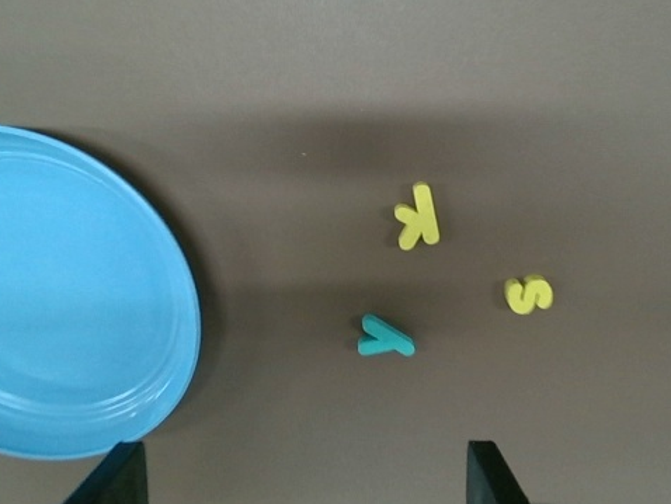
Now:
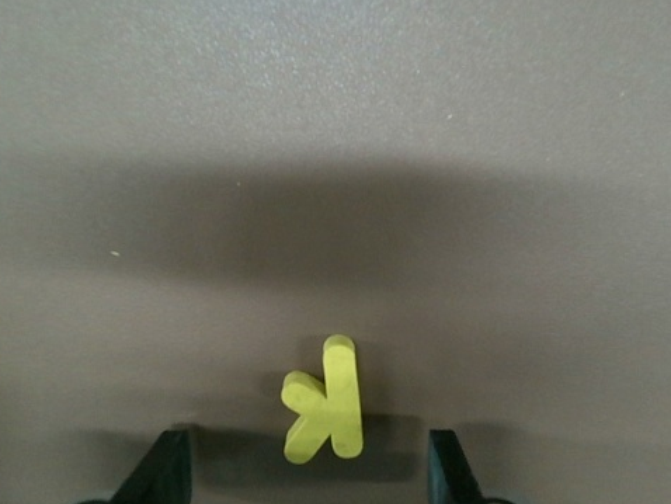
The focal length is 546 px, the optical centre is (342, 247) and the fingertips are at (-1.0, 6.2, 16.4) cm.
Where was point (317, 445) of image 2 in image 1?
[416, 238]
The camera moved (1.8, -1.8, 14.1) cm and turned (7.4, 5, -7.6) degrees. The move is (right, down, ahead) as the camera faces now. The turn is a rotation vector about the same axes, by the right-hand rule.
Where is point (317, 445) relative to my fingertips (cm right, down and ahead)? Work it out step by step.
Match in image 1: (416, 238)
Lens distortion: small
With the camera's turn undone = (416, 238) rotated by (-7.4, -5, 7.6) degrees = (364, 315)
Disparity in y = 315 - 445 = -130 px
Pixels from centre = 315 - 247 = 68 px
Depth = (focal length * move down - pixels from centre * move ahead) / disparity = (546 * (-1.8) - 68 * 14.1) / (-130) = (-982.8 - 958.8) / (-130) = -1941.6 / (-130) = 14.9 cm
Right of the camera = (x - centre x) * depth / focal length = (317 - 342) * 14.9 / 546 = -0.7 cm
Down from the camera = (y - centre y) * depth / focal length = (445 - 247) * 14.9 / 546 = 5.4 cm
Offset = (right, down, depth) - fingertips = (-0.7, 5.4, 14.9) - (-1.0, 6.2, 16.4) = (0.3, -0.8, -1.5) cm
Would closing now pinch that exact spot? yes
